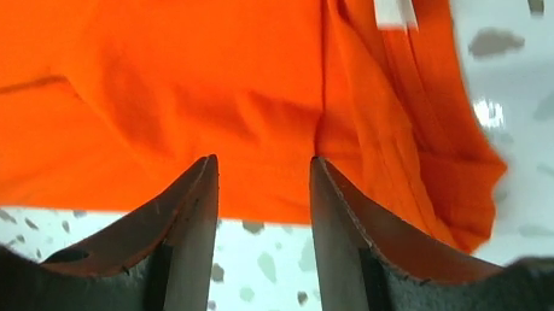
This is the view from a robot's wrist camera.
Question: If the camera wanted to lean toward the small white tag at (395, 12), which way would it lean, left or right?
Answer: Right.

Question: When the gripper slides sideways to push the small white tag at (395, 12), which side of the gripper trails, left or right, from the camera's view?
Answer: Left.

